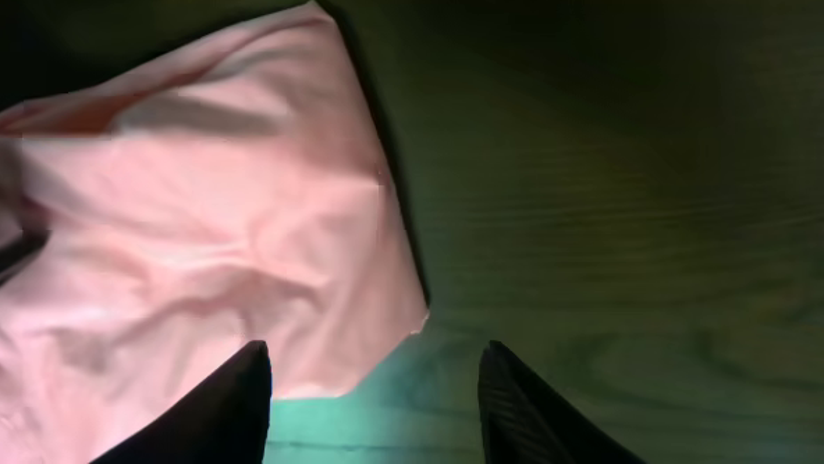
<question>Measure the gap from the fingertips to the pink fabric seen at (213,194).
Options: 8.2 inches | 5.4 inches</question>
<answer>5.4 inches</answer>
